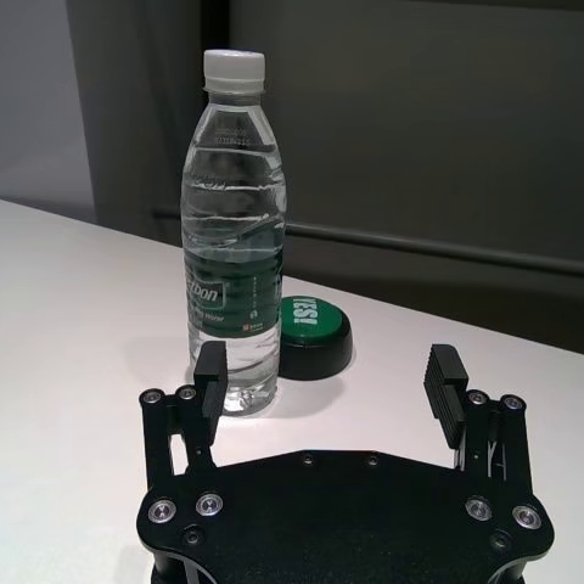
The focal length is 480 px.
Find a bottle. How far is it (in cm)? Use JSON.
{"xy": [232, 231], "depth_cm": 26.4}
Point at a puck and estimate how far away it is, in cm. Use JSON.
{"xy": [310, 327], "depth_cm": 37.4}
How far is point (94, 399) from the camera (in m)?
0.340
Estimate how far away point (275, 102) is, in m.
0.870
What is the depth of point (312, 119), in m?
0.866
